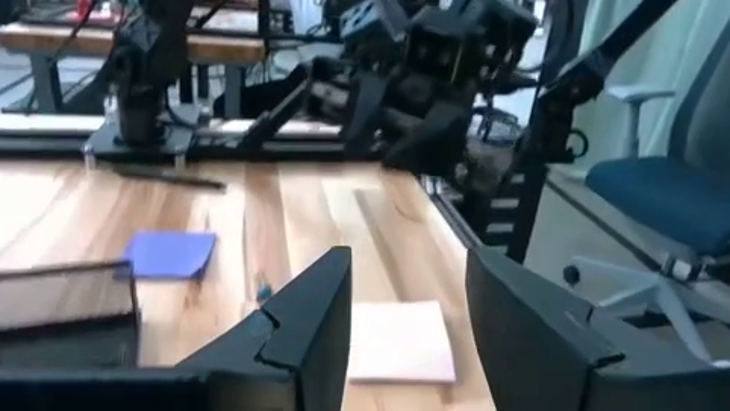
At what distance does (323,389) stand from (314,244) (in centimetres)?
42.6

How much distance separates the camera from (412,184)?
0.66 meters

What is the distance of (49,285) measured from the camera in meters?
0.34

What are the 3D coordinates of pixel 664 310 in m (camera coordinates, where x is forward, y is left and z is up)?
(1.669, -1.024, -0.357)

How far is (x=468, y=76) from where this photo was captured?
0.38 metres

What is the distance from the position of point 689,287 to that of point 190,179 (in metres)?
1.89

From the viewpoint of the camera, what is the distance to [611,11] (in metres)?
2.53

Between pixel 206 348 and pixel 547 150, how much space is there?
76.9 centimetres

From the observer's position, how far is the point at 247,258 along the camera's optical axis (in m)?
0.46

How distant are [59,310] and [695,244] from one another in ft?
4.89

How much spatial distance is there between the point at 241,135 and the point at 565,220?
2.23 m

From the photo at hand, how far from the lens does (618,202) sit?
1.54 meters

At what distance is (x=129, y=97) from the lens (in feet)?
2.00

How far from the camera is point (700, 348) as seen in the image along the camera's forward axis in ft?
5.04

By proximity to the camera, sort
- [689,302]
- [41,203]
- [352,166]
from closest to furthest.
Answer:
[41,203] → [352,166] → [689,302]

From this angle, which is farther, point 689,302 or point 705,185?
point 689,302

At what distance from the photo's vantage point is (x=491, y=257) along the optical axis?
99 mm

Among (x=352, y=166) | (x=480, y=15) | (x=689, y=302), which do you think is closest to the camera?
(x=480, y=15)

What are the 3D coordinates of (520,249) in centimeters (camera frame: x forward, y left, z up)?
(81.8, -25.9, -7.3)

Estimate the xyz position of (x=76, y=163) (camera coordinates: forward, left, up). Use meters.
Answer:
(0.623, 0.367, 0.054)

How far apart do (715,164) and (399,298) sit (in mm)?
1711
